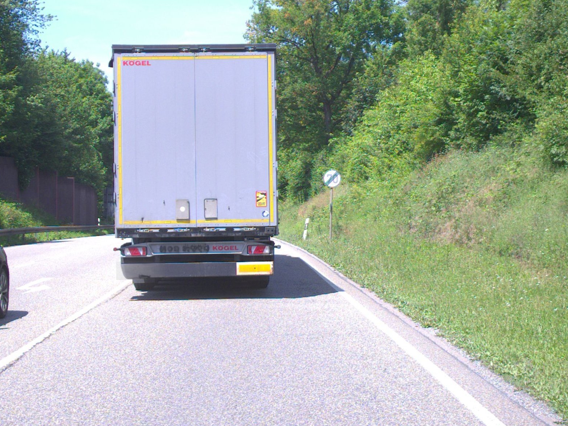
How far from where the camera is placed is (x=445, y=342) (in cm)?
1304

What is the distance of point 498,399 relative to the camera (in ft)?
30.0

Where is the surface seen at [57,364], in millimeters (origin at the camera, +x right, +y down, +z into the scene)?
(-2098, 1389, 11517)

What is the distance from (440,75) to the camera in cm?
4735

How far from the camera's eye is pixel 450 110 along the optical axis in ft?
130

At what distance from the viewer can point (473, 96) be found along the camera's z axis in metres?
33.2

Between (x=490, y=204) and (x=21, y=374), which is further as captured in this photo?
(x=490, y=204)

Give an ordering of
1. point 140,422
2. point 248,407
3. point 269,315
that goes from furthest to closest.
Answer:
point 269,315
point 248,407
point 140,422

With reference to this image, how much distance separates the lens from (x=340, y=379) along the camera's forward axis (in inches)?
406

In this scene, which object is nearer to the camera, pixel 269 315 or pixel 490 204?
pixel 269 315

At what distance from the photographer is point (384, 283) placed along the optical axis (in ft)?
72.0

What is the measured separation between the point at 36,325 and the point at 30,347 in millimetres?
2538

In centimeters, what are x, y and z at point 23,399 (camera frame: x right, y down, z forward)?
(-195, 139, 930)

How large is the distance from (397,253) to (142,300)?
12736 millimetres

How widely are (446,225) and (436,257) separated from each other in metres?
2.81

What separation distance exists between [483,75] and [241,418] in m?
25.7

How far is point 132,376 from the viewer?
1066cm

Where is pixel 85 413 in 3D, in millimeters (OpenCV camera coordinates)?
(-1384, 1394, 8694)

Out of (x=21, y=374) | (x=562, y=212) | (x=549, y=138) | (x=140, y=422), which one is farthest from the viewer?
(x=549, y=138)

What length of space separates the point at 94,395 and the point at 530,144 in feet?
72.9

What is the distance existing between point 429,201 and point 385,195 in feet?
41.3

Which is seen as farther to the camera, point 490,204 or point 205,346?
point 490,204

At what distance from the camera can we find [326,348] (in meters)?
12.5
